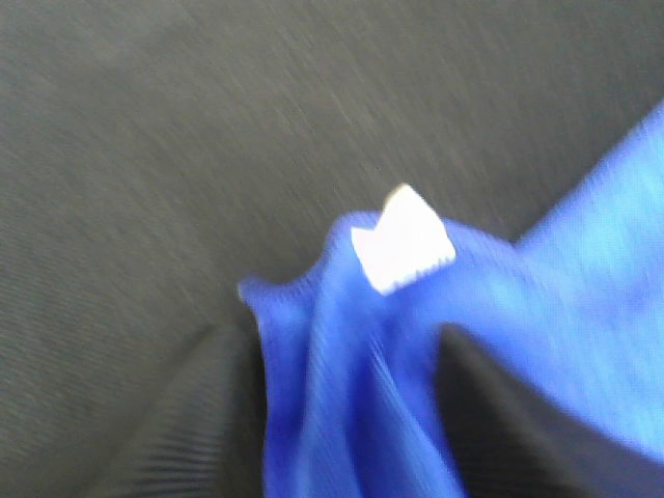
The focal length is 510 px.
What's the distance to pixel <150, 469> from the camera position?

About 8.2 centimeters from the camera.

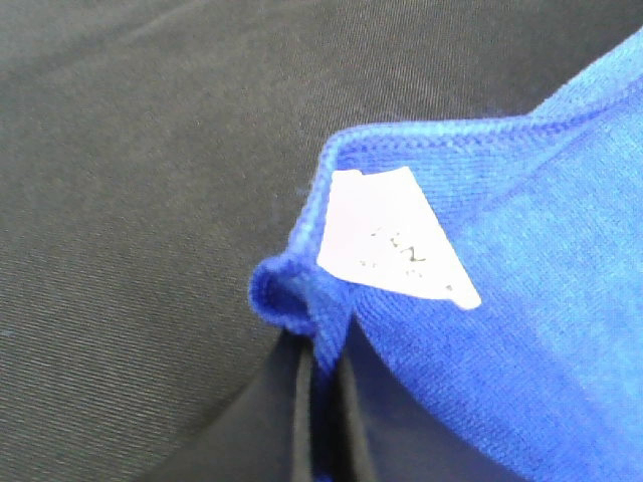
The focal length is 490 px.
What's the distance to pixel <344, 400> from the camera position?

About 8.3 centimeters from the camera.

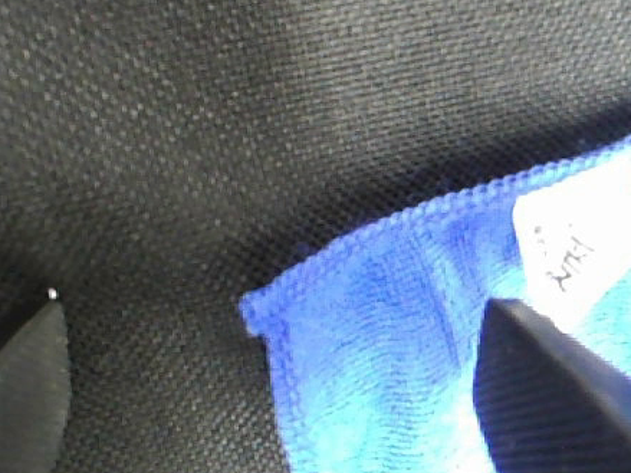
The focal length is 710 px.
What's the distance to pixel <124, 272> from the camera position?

About 12.4 centimeters from the camera.

